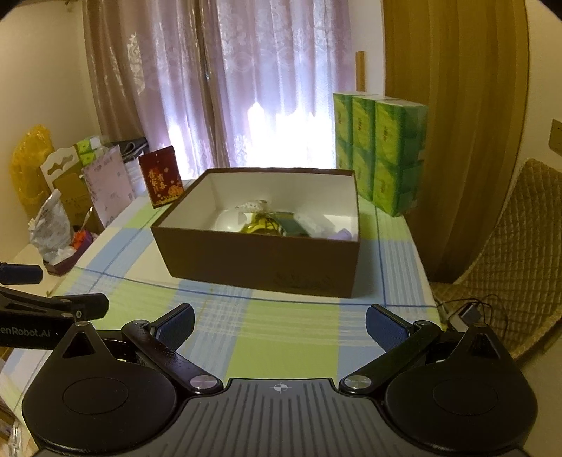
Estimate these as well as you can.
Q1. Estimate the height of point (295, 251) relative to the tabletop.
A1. approximately 0.095 m

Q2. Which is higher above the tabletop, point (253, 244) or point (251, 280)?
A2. point (253, 244)

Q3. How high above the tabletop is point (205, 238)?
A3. approximately 0.105 m

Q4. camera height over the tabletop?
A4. approximately 0.341 m

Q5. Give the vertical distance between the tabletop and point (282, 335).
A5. approximately 0.000 m

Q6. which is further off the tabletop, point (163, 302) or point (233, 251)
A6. point (233, 251)

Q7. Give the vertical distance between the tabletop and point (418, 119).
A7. approximately 0.240 m

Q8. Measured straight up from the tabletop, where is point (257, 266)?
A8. approximately 0.056 m

